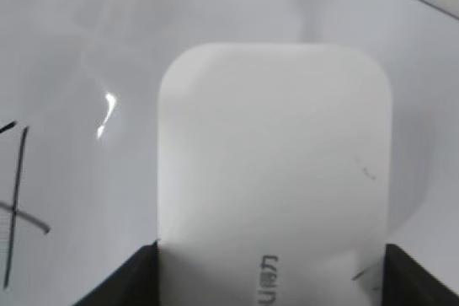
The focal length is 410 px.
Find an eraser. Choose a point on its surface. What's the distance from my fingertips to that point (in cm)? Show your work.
Where the fingertips would meet: at (267, 271), depth ~ 12.1 cm
Eraser: at (274, 191), depth ~ 10.4 cm
Forward = object depth - fingertip depth = 10.4 - 12.1 = -1.7 cm
Right of the fingertips ~ 0.2 cm
Down from the fingertips ~ -2.4 cm
Total distance = sqrt(forward**2 + right**2 + down**2) = sqrt((-1.7)**2 + 0.2**2 + (-2.4)**2) = 2.9 cm
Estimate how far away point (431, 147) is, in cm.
19.8
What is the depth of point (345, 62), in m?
0.100
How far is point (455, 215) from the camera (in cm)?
20.0
